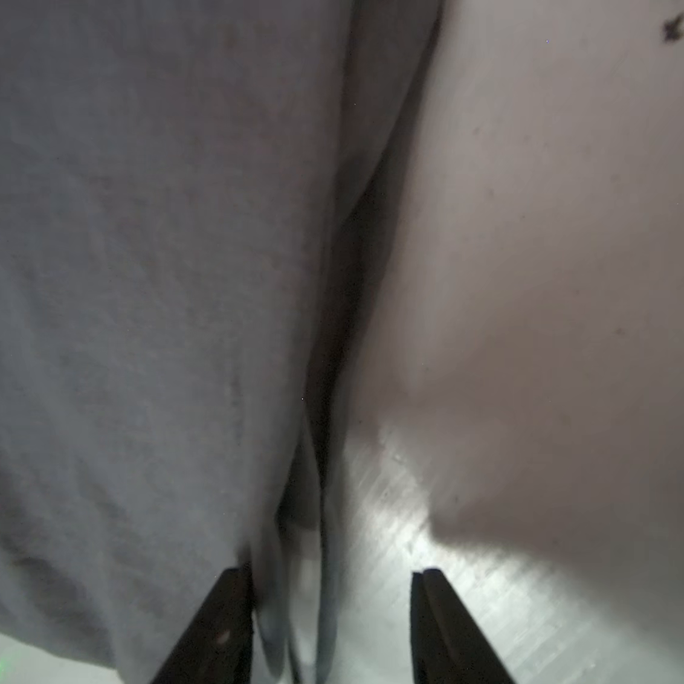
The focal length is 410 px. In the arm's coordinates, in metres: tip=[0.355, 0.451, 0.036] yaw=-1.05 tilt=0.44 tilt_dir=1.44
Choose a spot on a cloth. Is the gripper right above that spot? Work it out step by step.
Cloth: pixel (70, 185)
Where the gripper would land: (374, 539)
Gap right in the picture: about -0.064 m
Gap up in the picture: about 0.086 m
Picture right, in the arm's axes = (cos(yaw), sin(yaw)) = (cos(-1.05), sin(-1.05)) = (0.498, -0.867)
Picture up, in the arm's axes = (-sin(yaw), cos(yaw)) = (0.867, 0.498)
Move = gap right * picture right + gap up * picture up = -0.064 * (0.498, -0.867) + 0.086 * (0.867, 0.498) = (0.043, 0.098) m
New position = tip + move = (0.355, 0.451) + (0.043, 0.098) = (0.398, 0.549) m
Length of the move = sqrt(0.043^2 + 0.098^2) = 0.107 m
Lined up (within 0.02 m)? 0.107 >= 0.02, so no
